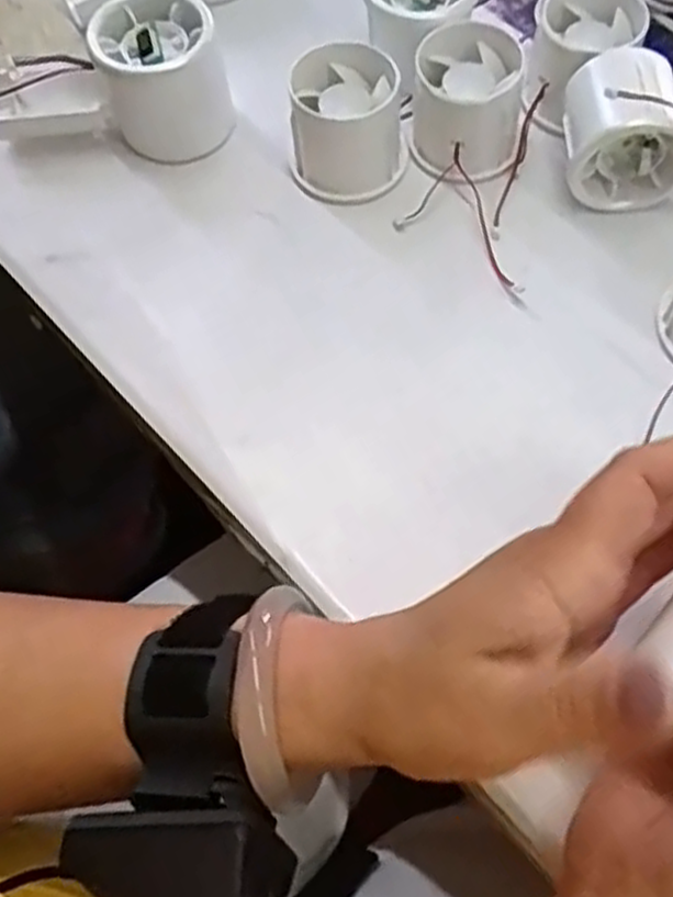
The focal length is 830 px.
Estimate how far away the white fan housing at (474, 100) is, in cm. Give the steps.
Endpoints: (475, 19), (475, 181)
Real size ≈ 7.8 cm
Apparent size = 181 − 19 = 162 px
Depth = focal length × real size ÷ apparent size = 830 × 7.8 ÷ 162 = 40.0 cm
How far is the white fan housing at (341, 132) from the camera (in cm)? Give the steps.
Endpoints: (347, 41), (347, 204)
Real size ≈ 7.8 cm
Apparent size = 204 − 41 = 163 px
Depth = focal length × real size ÷ apparent size = 830 × 7.8 ÷ 163 = 39.7 cm
